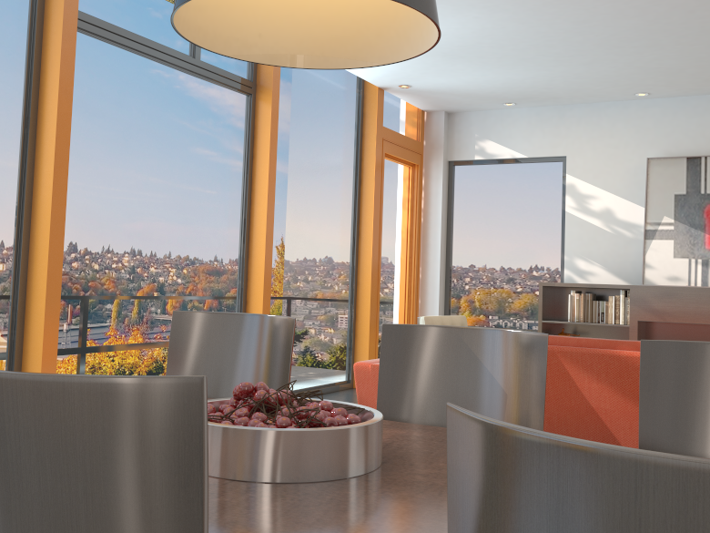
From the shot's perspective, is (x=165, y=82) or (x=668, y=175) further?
(x=668, y=175)

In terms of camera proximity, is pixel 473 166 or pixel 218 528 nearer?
pixel 218 528

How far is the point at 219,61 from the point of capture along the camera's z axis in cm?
635

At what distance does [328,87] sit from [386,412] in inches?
236

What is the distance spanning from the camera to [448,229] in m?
9.57

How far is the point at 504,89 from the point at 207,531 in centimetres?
789

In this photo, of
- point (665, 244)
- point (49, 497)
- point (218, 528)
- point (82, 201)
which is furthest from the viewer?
point (665, 244)

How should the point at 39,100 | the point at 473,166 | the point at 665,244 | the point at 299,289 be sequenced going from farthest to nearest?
1. the point at 473,166
2. the point at 665,244
3. the point at 299,289
4. the point at 39,100

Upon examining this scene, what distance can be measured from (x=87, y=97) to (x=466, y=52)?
3394mm

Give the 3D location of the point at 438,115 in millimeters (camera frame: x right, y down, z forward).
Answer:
(987, -1791, 9493)

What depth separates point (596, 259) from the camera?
28.6 ft

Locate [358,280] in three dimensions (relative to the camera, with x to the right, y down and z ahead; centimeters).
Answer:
(3, 14, 844)

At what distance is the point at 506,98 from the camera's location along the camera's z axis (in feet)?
28.7

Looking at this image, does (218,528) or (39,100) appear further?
(39,100)

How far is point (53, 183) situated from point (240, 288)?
2.23 m

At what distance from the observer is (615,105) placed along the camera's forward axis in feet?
28.4

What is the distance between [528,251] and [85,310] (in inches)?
213

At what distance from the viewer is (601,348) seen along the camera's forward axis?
4.02 meters

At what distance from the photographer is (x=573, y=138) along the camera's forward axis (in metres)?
8.87

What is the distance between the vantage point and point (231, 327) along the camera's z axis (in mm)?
2677

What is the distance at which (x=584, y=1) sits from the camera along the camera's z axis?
5688mm

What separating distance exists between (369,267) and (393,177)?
1.24 m

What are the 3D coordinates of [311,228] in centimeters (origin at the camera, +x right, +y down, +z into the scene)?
(-41, -37, 767)
